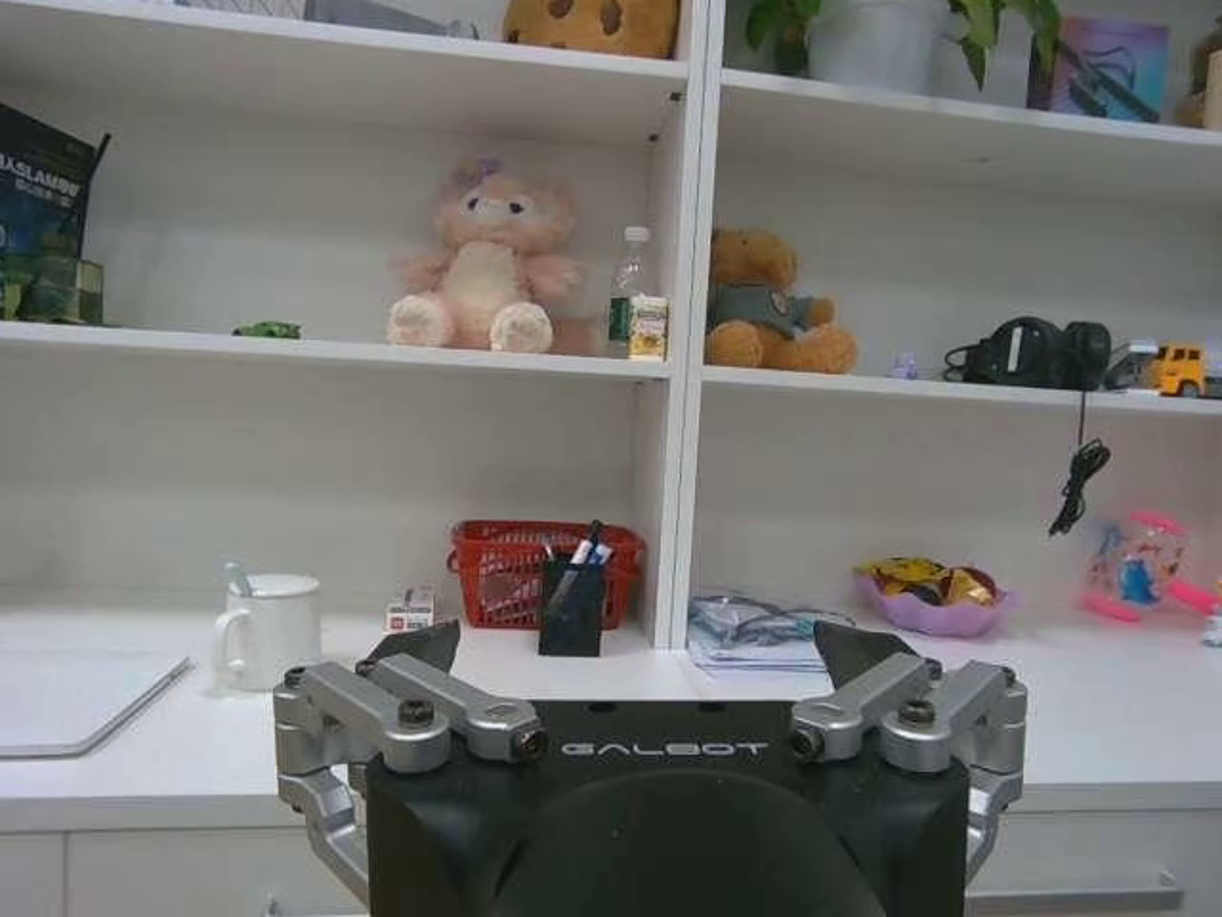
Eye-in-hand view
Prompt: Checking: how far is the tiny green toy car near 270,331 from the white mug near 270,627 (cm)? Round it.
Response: I get 36 centimeters.

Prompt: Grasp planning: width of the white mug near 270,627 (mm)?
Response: It measures about 95 millimeters.

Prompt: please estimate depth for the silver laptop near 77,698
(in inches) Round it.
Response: Somewhere near 26 inches.

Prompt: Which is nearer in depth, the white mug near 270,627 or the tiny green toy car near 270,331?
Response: Closer: the white mug

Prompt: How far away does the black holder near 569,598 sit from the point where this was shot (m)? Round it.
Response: Its depth is about 0.86 meters.

